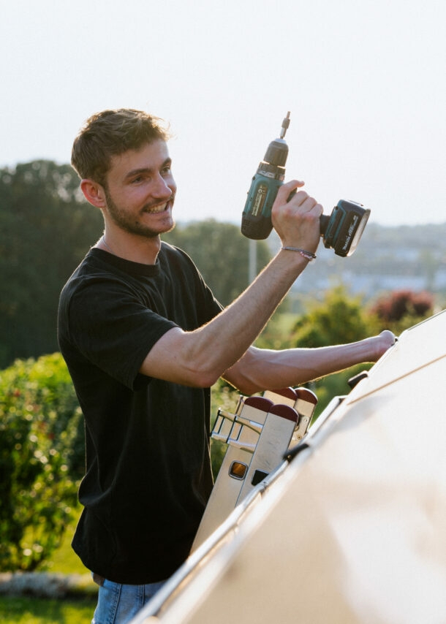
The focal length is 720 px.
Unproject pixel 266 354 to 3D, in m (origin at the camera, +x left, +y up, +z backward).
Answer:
(-0.16, -0.15, -2.57)

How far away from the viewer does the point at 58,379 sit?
983 cm

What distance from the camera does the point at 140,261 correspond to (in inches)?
89.5

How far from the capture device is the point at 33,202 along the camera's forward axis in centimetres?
4219

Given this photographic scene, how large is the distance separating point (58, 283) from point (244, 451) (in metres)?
40.2

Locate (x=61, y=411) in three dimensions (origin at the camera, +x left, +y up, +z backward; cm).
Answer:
(186, -114, -823)

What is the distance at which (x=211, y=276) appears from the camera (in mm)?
42094

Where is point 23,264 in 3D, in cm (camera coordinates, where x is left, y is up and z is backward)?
(1103, 261, -3972)

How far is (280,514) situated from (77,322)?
1089 millimetres

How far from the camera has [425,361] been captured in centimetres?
168

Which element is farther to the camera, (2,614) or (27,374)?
(27,374)

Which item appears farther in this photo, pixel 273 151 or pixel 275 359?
pixel 275 359

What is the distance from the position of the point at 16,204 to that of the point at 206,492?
137 ft

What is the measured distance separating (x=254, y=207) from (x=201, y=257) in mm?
39771

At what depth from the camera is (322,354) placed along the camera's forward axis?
2.46 meters

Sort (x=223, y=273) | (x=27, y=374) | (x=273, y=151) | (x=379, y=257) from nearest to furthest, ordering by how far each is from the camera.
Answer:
1. (x=273, y=151)
2. (x=27, y=374)
3. (x=223, y=273)
4. (x=379, y=257)

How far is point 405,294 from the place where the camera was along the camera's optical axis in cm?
1797

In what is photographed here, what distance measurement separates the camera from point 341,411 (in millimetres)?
1466

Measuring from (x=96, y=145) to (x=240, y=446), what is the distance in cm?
102

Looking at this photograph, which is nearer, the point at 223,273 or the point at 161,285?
the point at 161,285

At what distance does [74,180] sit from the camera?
141 feet

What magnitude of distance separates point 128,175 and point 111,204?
0.10 meters

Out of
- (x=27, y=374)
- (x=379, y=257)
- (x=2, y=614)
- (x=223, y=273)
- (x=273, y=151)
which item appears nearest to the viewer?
(x=273, y=151)
